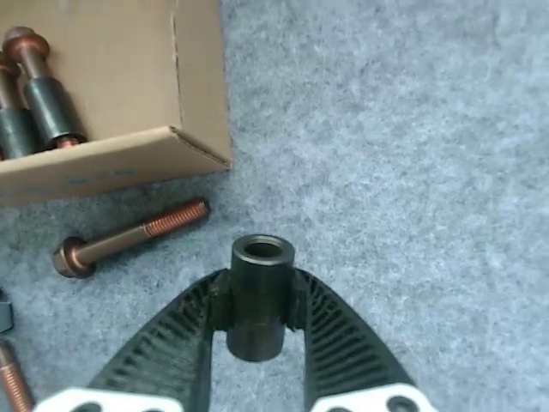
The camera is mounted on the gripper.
Q1. From the camera, how far is point (x=132, y=248)? Answer in cm. A rough figure will do.
A1. about 18 cm

Q2. Depth reading at point (x=52, y=147)? Answer in cm. A rough figure will do.
A2. about 19 cm

Q3. So is point (x=55, y=307) further from the camera than 40 cm, would you say? (Y/N)
A3. N

Q4. camera to point (x=480, y=187) distance pls
Answer in cm. A rough figure will do.
A4. about 15 cm

Q5. how far between point (x=480, y=187) and point (x=52, y=147)
Answer in cm. A rough figure will do.
A5. about 19 cm

Q6. If I'm looking through this camera, how far away is point (x=304, y=85)? Answer in cm. A rough figure will do.
A6. about 17 cm

Q7. How far is point (x=252, y=373) from point (x=132, y=248)? Answer in cm. A rough figure will do.
A7. about 8 cm

Q8. what depth is point (x=500, y=46) at
Answer in cm. A rough figure will do.
A8. about 16 cm

